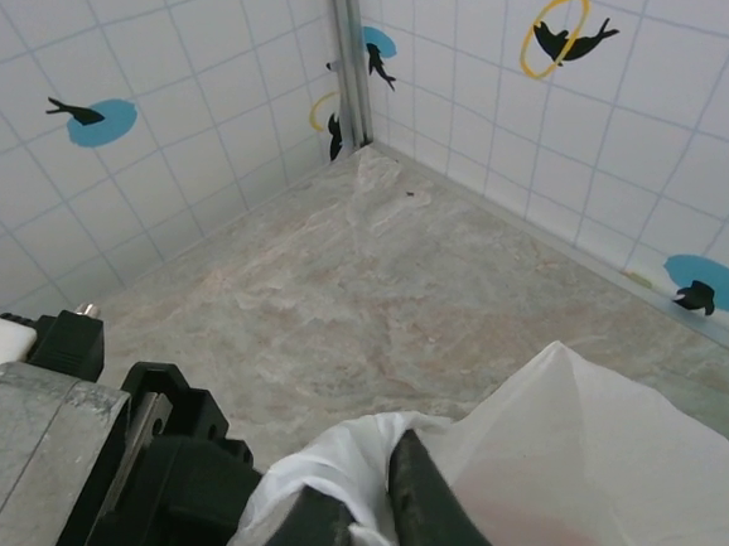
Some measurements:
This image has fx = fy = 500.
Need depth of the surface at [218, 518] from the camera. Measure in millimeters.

138 mm

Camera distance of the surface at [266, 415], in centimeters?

52.1 cm

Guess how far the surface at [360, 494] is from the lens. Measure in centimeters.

6.9 cm

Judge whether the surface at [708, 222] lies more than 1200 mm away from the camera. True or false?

false

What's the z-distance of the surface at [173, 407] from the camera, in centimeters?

16.8 cm

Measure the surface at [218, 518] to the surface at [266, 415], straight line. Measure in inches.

15.6 in

